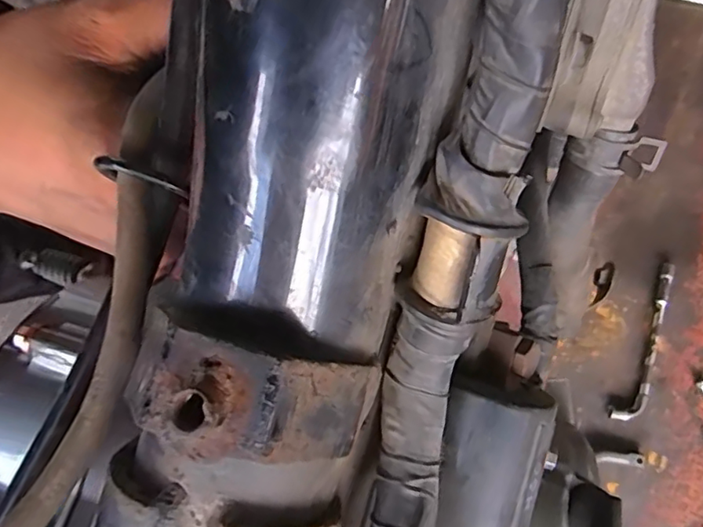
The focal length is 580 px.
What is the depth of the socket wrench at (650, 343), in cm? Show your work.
Edges: (675, 265), (617, 420)
Real size parallel to the image plane: about 17.0 cm
Size in the image = sqrt((675 - 617)^2 + (420 - 265)^2) = 165 px
Distance from the camera = focal length * real size / size in the image = 580 * 17.0 / 165 = 59.8 cm
